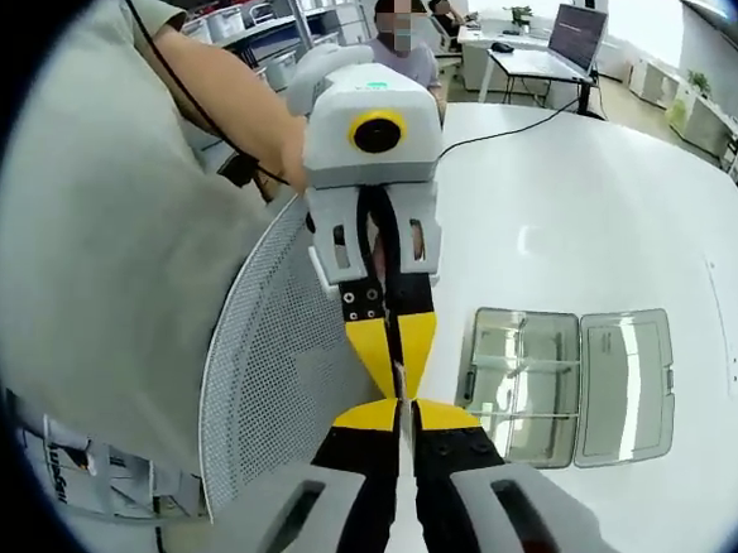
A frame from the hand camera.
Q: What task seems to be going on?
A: Handling a small item with two grippers
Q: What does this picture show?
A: It shows two grippers with yellow-and-black tips meeting above a white table in an office or lab-like room.
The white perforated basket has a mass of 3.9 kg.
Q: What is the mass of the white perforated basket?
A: The white perforated basket has a mass of 3.9 kg.
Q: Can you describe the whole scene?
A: A hand-held white gripper with yellow and black tips faces another gripper of the same style at the bottom of the view. A white perforated basket and an open, clear divided case are nearby, with the case lying on a white table. In the background there are people, a laptop, desks and some plants.
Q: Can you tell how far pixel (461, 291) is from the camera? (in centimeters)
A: 32.3 cm
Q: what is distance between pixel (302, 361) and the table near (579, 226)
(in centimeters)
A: 43.1 cm
